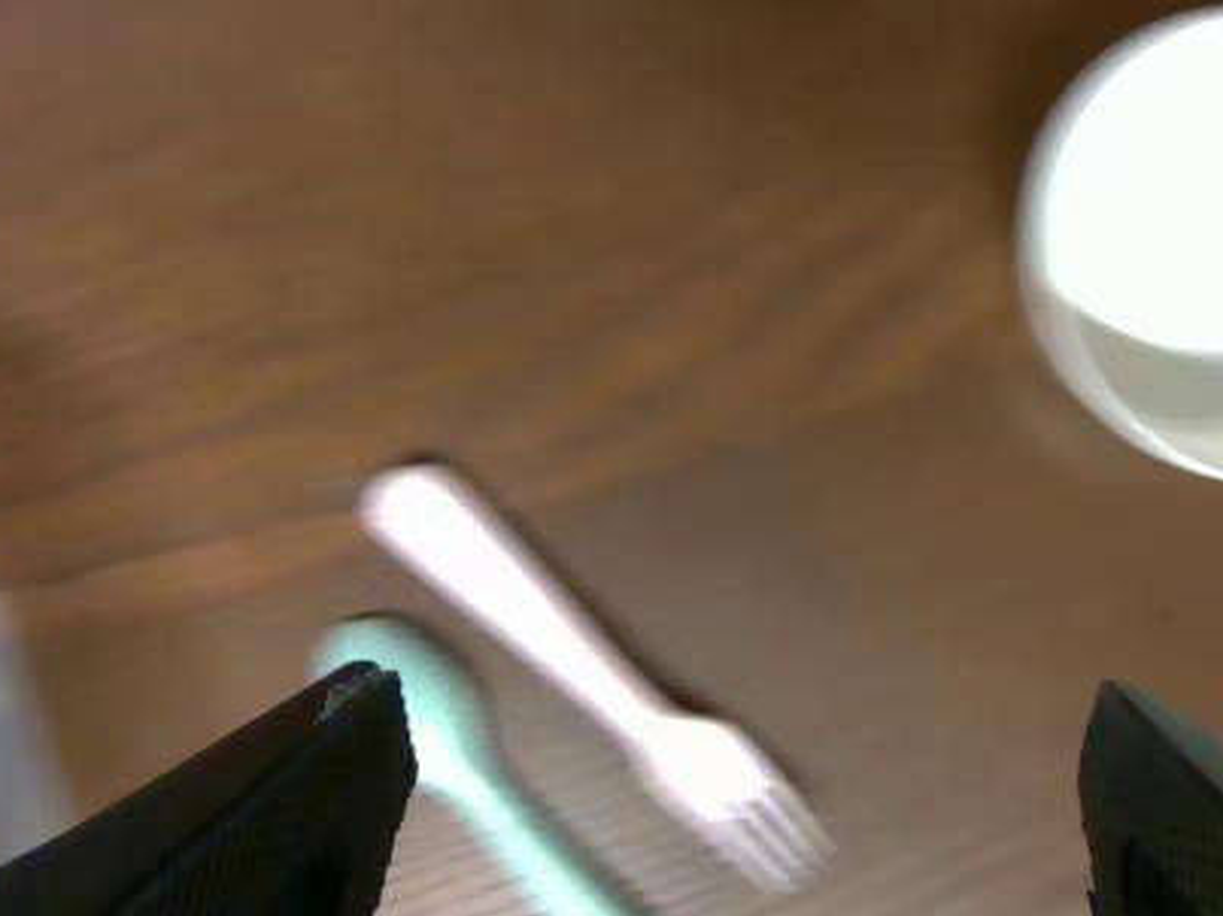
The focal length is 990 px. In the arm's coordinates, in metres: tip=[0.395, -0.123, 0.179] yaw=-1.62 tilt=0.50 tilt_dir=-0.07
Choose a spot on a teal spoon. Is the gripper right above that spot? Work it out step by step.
Teal spoon: at (520, 826)
Where the gripper would land: (725, 561)
Offset right in the picture ≈ -0.058 m
Offset up in the picture ≈ -0.076 m
Picture right, in the arm's axes = (cos(yaw), sin(yaw)) = (cos(-1.62), sin(-1.62)) = (-0.049, -0.999)
Picture up, in the arm's axes = (-sin(yaw), cos(yaw)) = (0.999, -0.049)
Move = offset right × picture right + offset up × picture up = -0.058 × (-0.049, -0.999) + (-0.076) × (0.999, -0.049) = (-0.073, 0.062) m
New position = tip + move = (0.395, -0.123) + (-0.073, 0.062) = (0.322, -0.061) m
Length of the move = √((-0.073)² + 0.062²) = 0.096 m
Lined up (within 0.02 m)? 0.096 ≥ 0.02, so no
